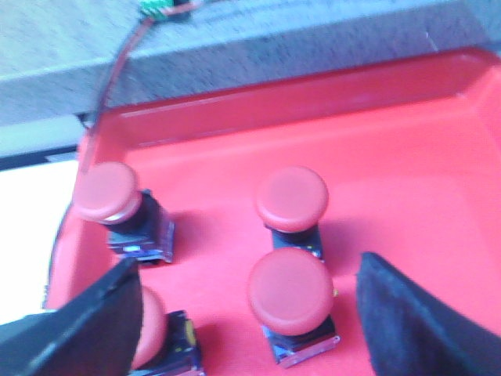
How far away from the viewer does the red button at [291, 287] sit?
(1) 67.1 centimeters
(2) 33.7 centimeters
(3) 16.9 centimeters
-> 3
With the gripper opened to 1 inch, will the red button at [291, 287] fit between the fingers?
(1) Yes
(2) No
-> 2
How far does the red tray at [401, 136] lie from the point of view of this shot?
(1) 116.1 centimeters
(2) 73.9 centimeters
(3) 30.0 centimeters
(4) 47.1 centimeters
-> 3
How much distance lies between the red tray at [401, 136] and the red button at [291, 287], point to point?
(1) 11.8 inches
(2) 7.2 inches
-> 2
